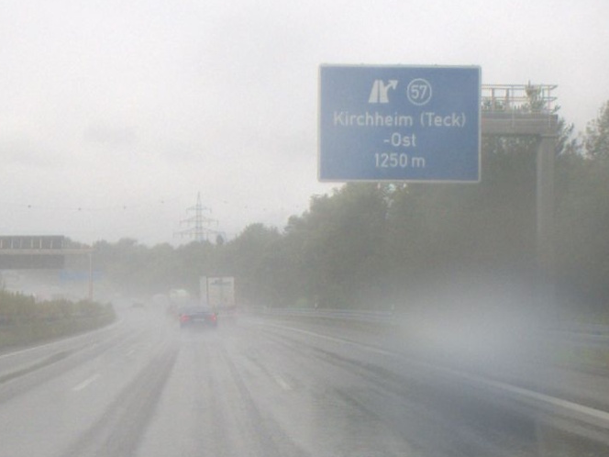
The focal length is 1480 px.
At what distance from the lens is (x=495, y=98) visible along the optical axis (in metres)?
50.2

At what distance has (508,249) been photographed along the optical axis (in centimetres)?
5019

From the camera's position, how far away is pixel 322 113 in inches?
1969

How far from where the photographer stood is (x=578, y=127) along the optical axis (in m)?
49.5

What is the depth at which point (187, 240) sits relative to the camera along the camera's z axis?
165 feet

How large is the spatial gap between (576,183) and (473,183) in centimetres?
338

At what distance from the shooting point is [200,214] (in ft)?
164

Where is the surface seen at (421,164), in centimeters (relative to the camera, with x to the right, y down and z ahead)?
(391, -204, 5021)

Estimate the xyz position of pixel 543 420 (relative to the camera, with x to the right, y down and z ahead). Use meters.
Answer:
(7.97, 6.10, 49.51)

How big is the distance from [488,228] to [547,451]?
737 cm

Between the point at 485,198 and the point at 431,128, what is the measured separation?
2886 millimetres

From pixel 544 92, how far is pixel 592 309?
707 cm

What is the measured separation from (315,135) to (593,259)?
10150 mm

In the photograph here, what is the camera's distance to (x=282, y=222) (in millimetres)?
50221

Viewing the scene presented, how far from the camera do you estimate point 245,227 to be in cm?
5006

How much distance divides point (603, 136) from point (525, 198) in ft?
10.6

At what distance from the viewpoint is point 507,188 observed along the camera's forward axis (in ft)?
165

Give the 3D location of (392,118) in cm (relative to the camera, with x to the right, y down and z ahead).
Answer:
(292, -349, 5018)
